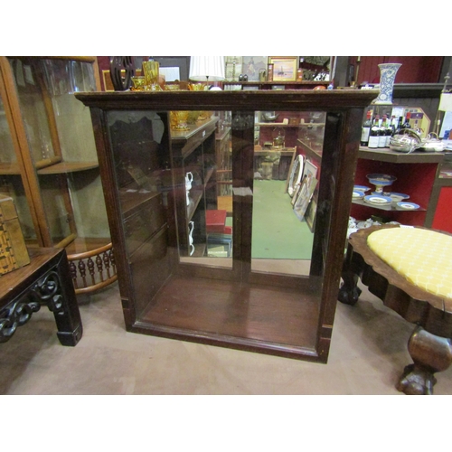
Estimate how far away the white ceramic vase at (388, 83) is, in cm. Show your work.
Opposite edges: (389, 63), (386, 104)
Real span ~ 23.4 cm
Span in the image = sqrt((389 - 386)**2 + (104 - 63)**2) = 41 px
Focal length ~ 300 px
Distance = focal length * real span / span in the image = 300 * 23.4 / 41 = 171.2 cm
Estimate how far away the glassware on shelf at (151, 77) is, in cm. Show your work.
Opposite edges: (149, 60), (152, 91)
Real span ~ 11.0 cm
Span in the image = sqrt((152 - 149)**2 + (91 - 60)**2) = 31 px
Distance = focal length * real span / span in the image = 300 * 11.0 / 31 = 106.5 cm
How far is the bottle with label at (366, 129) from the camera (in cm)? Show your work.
Opposite edges: (369, 109), (363, 146)
Real span ~ 21.3 cm
Span in the image = sqrt((369 - 363)**2 + (146 - 109)**2) = 37 px
Distance = focal length * real span / span in the image = 300 * 21.3 / 37 = 172.7 cm
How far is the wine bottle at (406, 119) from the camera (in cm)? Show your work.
Opposite edges: (407, 112), (406, 128)
Real span ~ 9.9 cm
Span in the image = sqrt((407 - 406)**2 + (128 - 112)**2) = 16 px
Distance = focal length * real span / span in the image = 300 * 9.9 / 16 = 185.6 cm
